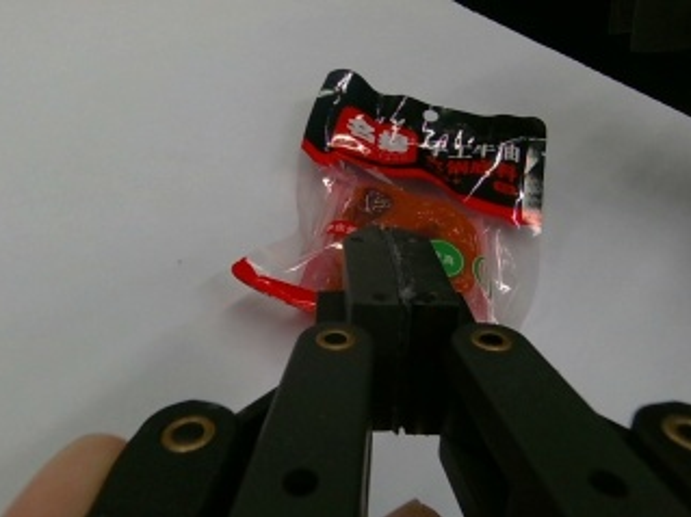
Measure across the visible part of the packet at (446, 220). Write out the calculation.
Real span ≈ 11.2 cm
Endpoints: (299, 183), (534, 243)
Span in pixels = sqrt((534 - 299)^2 + (243 - 183)^2) = 243 px
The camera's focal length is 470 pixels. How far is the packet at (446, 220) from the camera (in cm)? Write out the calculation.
Distance = focal length * real span / span in pixels = 470 * 11.2 / 243 = 21.7 cm
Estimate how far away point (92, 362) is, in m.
0.151
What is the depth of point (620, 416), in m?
0.170
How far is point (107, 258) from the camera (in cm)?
17.7
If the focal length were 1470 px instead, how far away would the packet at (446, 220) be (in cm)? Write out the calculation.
Distance = focal length * real span / span in pixels = 1470 * 11.2 / 243 = 67.8 cm
